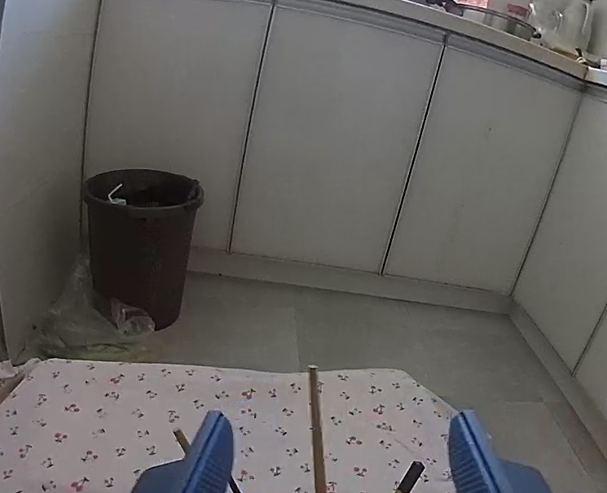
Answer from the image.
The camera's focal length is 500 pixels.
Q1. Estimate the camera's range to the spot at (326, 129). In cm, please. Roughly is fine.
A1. Roughly 115 centimeters from the viewpoint.

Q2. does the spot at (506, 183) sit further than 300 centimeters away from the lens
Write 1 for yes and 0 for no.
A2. 0

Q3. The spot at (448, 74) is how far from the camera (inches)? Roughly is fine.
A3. It's about 44 inches away.

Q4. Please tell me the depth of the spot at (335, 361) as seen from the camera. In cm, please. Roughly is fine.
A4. 109 centimeters.

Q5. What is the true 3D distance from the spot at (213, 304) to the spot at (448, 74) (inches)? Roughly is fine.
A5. About 31 inches, straight-line.

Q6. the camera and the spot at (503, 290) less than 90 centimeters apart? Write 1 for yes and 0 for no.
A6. 0

